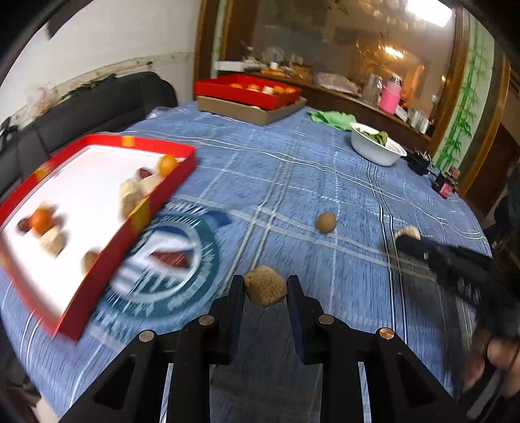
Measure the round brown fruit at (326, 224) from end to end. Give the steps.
True span: about 2.3 cm
Edge pixels: (326, 211), (326, 234)
Span in pixels = 234 - 211 = 23 px
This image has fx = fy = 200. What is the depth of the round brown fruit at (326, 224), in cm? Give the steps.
Depth = focal length * true span / span in pixels = 200 * 2.3 / 23 = 20.0 cm
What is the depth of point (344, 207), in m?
0.240
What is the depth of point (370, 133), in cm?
36.0
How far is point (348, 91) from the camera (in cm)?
69.8
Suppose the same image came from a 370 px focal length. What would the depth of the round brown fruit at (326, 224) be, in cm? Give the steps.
Depth = focal length * true span / span in pixels = 370 * 2.3 / 23 = 37.0 cm
